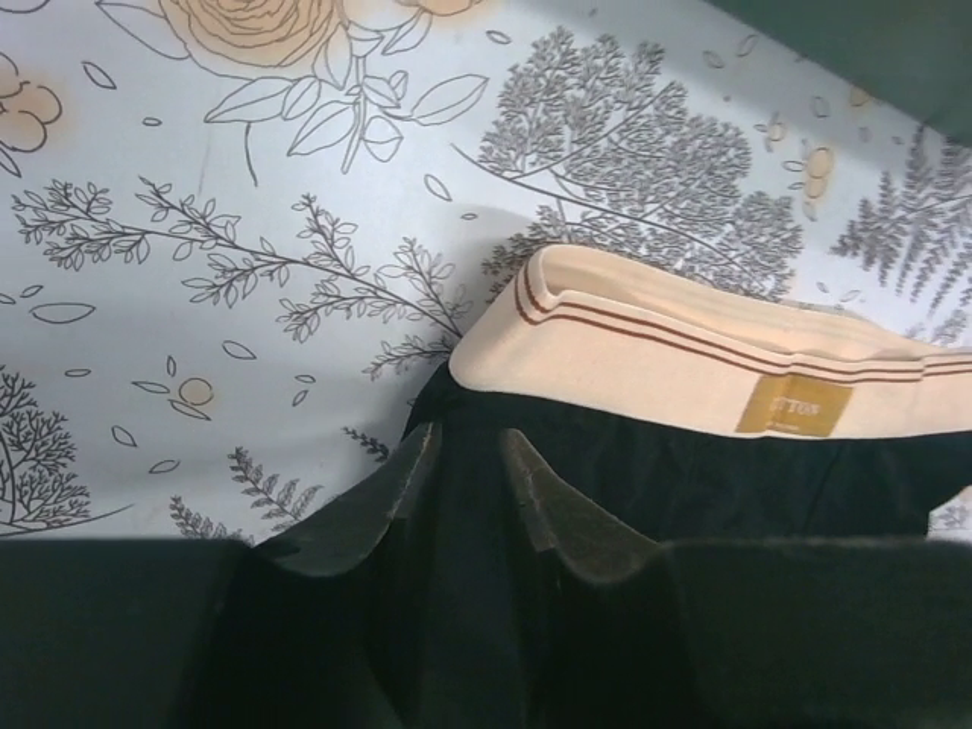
In an unaltered print of this photo, which half, left or right, should you tell a friend to check for the part of the black fabric at (x=679, y=485)? -> right
Where should a highlight box go to cover the black fabric at (x=679, y=485), left or right? -> right
